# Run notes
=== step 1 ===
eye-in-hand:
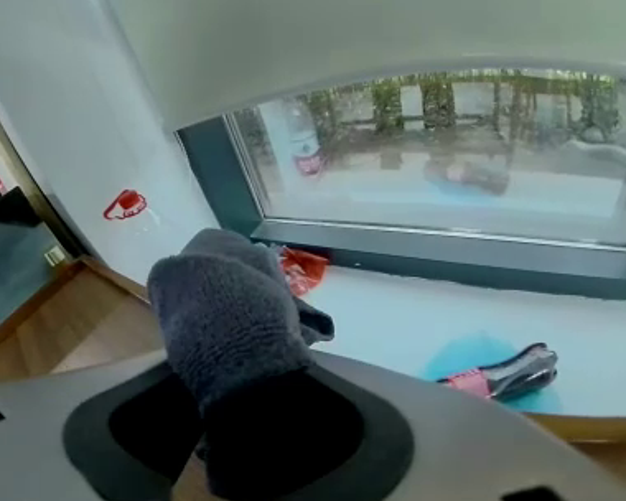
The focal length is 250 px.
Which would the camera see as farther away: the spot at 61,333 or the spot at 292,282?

spot at 292,282

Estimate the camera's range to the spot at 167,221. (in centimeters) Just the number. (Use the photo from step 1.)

41.2

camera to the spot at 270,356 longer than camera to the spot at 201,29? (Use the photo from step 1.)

No

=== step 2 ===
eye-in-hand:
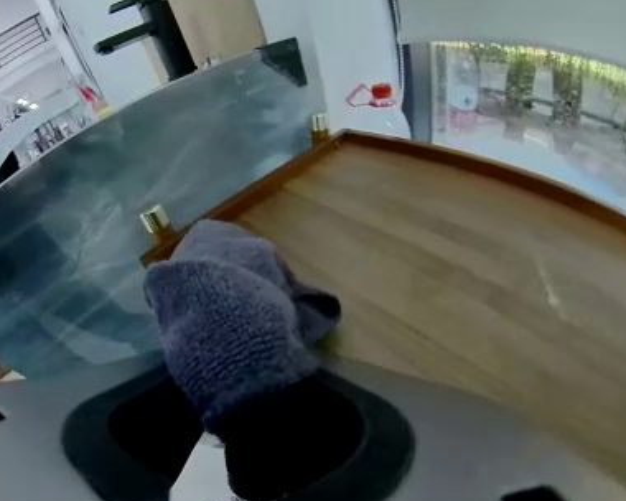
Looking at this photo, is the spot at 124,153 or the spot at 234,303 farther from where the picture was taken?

spot at 124,153

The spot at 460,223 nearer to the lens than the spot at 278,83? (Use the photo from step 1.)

No

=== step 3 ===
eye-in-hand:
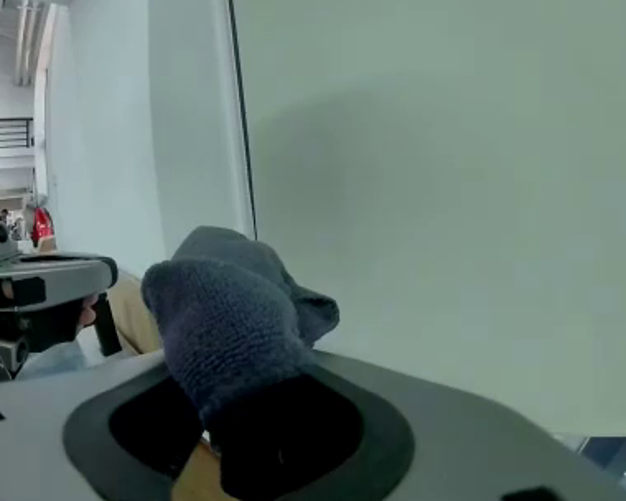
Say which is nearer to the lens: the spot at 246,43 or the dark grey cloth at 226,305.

dark grey cloth at 226,305

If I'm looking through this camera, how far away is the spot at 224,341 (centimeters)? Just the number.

7.3

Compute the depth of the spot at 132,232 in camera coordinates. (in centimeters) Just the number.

47.2

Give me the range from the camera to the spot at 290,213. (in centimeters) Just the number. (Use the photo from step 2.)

23.0

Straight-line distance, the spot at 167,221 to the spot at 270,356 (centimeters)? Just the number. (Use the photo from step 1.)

43.2

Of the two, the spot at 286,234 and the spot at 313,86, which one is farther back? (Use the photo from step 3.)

spot at 286,234

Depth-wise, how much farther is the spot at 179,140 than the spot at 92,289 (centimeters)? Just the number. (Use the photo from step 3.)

27.1

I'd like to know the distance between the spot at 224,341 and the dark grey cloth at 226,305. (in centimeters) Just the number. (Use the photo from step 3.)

1.2

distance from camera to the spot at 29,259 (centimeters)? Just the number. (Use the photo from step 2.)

13.0

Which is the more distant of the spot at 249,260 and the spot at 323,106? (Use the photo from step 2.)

spot at 323,106

